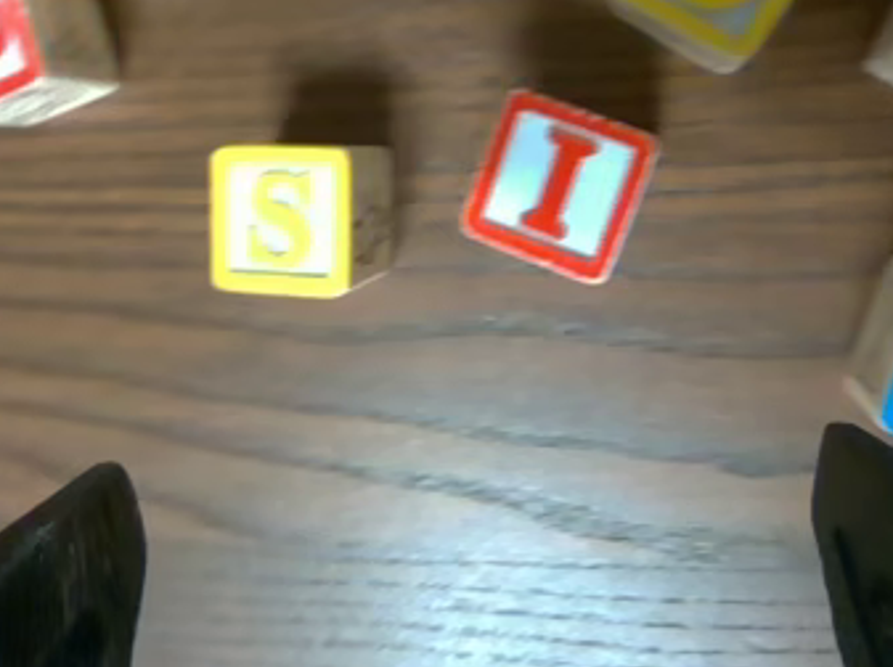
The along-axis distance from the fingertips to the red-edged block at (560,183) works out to 78mm.
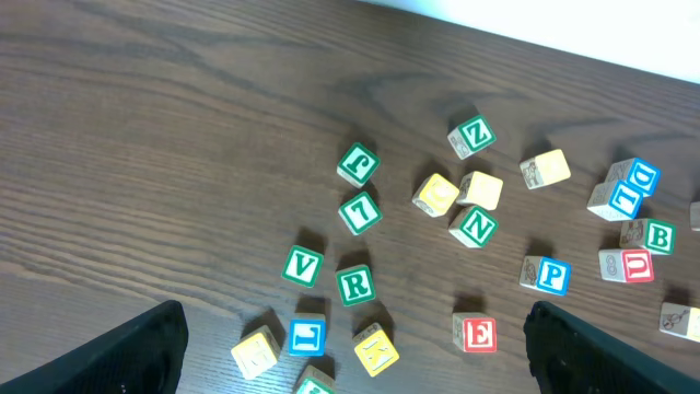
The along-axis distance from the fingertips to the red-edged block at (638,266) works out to 206mm.
